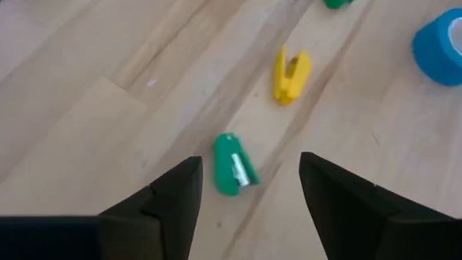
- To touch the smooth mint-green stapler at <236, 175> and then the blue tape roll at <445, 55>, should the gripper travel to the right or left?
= right
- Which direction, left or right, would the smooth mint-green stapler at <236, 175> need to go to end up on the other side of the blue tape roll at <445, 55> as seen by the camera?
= right
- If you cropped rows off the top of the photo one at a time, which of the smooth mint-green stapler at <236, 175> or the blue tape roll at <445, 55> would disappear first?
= the blue tape roll
